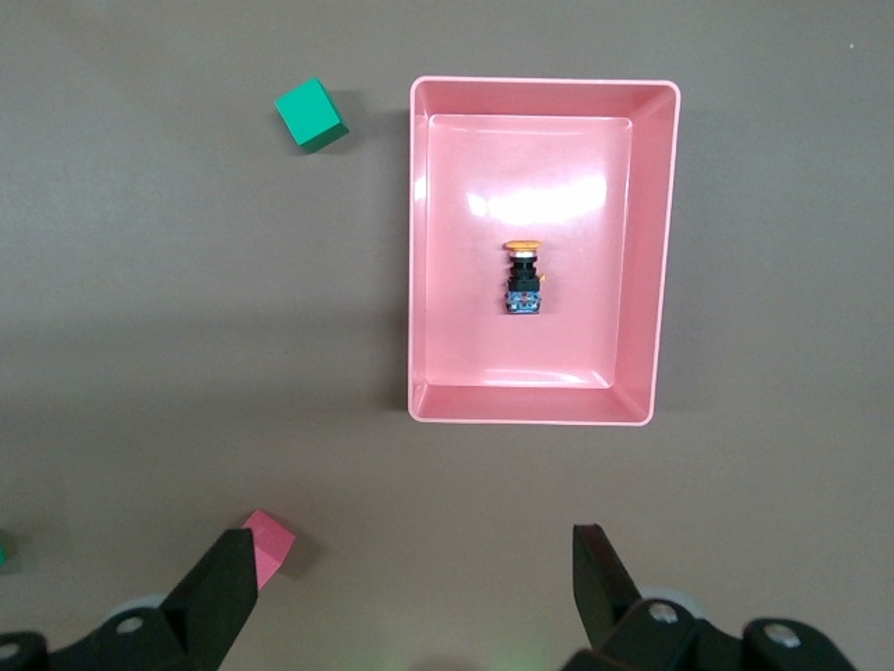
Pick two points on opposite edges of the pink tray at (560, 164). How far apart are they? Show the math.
Real size ≈ 32.6 cm
Edges: (539, 423), (545, 80)
Size in the image = sqrt((545 - 539)^2 + (423 - 80)^2) = 343 px
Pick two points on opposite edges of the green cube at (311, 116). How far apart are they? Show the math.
Real size ≈ 5.0 cm
Edges: (290, 129), (333, 103)
Size in the image = sqrt((333 - 290)^2 + (129 - 103)^2) = 50 px
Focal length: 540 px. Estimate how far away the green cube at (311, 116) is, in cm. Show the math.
Depth = focal length * real size / size in the image = 540 * 5.0 / 50 = 54.0 cm
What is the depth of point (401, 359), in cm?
62.5
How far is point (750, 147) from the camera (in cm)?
57.4
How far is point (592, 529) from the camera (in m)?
0.141
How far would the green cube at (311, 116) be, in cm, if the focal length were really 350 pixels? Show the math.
Depth = focal length * real size / size in the image = 350 * 5.0 / 50 = 35.0 cm
